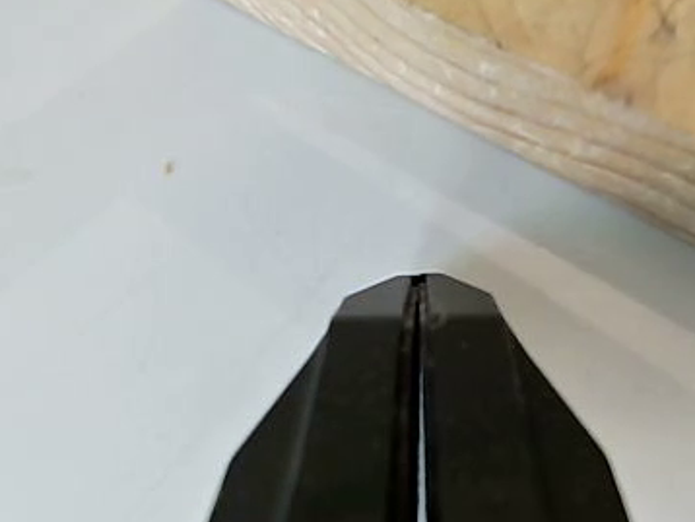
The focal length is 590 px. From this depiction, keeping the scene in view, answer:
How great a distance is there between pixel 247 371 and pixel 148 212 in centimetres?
4.2

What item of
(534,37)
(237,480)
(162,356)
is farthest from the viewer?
(162,356)

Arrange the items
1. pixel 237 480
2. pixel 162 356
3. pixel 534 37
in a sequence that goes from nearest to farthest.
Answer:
pixel 237 480 → pixel 534 37 → pixel 162 356

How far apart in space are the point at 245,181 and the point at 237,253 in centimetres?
1.6

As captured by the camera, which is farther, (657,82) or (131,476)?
(131,476)

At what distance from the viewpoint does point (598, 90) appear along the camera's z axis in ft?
0.278

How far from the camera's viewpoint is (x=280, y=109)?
13.1 cm

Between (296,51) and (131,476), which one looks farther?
(296,51)

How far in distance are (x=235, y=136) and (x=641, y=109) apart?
8.3 cm

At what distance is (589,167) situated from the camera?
0.102m

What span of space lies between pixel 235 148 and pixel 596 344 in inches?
3.29

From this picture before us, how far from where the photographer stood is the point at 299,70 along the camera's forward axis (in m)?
0.134

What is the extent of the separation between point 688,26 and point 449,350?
0.063 m

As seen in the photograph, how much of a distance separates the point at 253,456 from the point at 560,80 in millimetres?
70

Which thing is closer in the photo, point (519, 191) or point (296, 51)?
point (519, 191)

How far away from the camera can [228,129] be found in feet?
0.433

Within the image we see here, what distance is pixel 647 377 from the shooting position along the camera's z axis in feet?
0.304

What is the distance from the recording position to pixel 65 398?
11.5 cm

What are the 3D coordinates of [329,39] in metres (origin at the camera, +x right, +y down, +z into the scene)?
(-0.004, -0.049, 0.130)

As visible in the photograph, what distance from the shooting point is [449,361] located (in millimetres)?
68

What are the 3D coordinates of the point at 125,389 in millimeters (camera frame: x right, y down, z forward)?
(-40, 23, 114)

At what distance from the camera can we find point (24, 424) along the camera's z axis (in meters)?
0.115

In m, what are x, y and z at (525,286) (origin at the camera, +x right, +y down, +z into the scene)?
(0.032, 0.005, 0.104)
